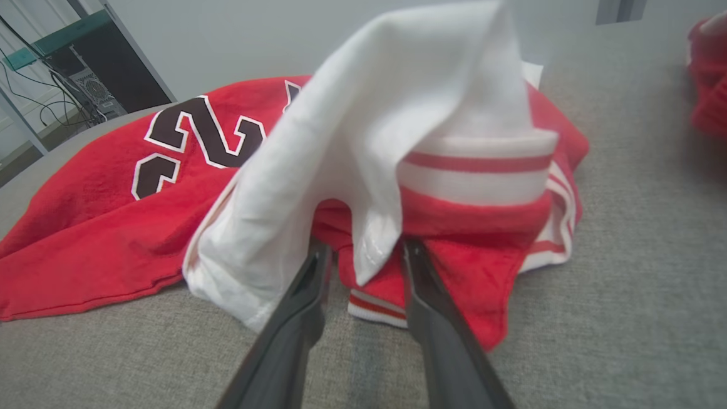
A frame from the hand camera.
| the spot at (382,218) observed depth (inches) | 4 |
| the spot at (78,173) camera range (inches) | 8 |
| d(the spot at (684,201), the spot at (382,218)) (inches) | 5 |
| distance from camera to the spot at (684,201) (inches) | 5 |
